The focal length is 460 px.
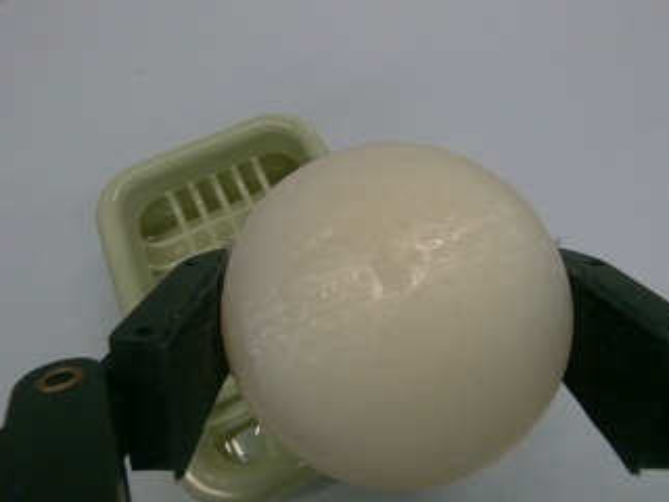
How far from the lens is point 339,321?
72mm

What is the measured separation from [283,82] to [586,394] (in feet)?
0.635

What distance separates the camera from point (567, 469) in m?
0.148

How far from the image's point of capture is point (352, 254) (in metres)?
0.075

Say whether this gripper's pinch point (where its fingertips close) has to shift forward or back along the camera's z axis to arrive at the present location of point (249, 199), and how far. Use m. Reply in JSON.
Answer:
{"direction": "forward", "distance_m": 0.065}

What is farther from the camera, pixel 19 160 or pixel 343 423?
pixel 19 160

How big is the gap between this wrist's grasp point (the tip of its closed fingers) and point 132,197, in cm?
10.3

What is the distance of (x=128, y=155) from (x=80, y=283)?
0.206 ft

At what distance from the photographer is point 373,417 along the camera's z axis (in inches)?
2.75

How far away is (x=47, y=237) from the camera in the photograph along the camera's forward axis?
19.2cm

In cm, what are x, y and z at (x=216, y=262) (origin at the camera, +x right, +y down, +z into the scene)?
(-2.3, 0.2, 9.0)

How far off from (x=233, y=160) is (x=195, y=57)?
0.304ft

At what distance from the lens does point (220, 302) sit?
8.7 cm

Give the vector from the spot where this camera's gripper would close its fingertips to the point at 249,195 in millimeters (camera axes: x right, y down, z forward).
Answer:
(-45, -29, 67)

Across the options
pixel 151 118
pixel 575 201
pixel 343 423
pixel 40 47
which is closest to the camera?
pixel 343 423

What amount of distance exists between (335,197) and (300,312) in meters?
0.021

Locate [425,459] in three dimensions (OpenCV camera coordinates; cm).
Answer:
(1.4, 3.2, 7.0)

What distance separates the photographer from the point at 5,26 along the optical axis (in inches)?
9.73

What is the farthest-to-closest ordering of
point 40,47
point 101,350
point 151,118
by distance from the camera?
1. point 40,47
2. point 151,118
3. point 101,350

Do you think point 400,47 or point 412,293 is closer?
point 412,293

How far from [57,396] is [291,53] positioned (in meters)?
0.211

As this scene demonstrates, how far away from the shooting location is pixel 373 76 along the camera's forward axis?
8.87 inches

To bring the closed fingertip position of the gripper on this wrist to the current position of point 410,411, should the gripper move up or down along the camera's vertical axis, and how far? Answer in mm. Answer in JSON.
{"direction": "down", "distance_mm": 17}

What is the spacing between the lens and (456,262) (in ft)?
0.240

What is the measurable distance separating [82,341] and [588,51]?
0.885ft

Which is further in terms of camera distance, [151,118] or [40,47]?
[40,47]

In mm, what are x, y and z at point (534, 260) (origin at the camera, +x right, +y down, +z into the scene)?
(34, 2, 77)
